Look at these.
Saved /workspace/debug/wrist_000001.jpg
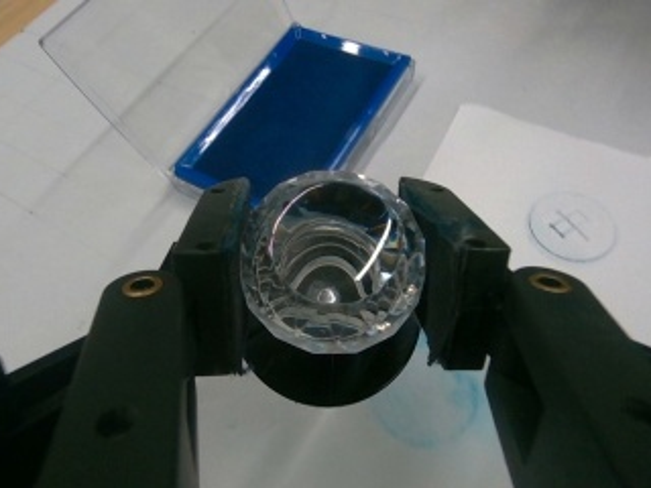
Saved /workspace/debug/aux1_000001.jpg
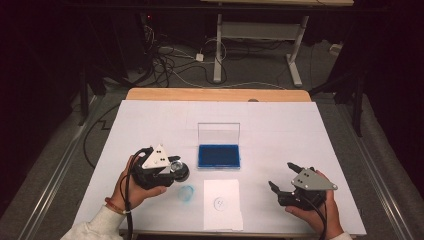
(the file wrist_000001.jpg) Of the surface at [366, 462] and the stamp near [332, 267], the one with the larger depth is the surface at [366, 462].
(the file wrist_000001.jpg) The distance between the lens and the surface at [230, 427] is 18.8 cm.
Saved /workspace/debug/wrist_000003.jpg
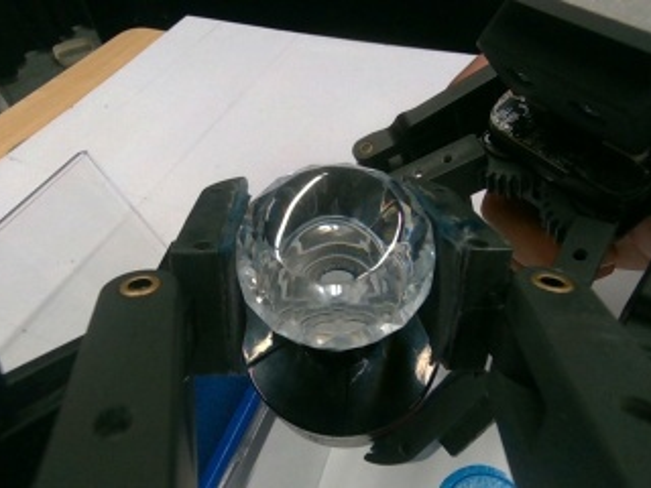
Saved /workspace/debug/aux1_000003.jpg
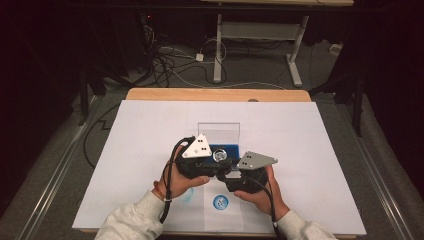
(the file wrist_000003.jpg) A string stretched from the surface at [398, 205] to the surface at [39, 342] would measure 24.3 cm.
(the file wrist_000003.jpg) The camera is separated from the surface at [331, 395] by 10.3 cm.
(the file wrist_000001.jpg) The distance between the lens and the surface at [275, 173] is 23.3 cm.
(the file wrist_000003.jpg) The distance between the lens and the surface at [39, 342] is 24.5 cm.
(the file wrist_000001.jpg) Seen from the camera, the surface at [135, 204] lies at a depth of 25.0 cm.
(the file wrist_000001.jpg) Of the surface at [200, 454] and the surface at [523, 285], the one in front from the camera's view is the surface at [523, 285].
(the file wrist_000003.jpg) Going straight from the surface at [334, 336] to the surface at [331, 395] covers 2.3 cm.
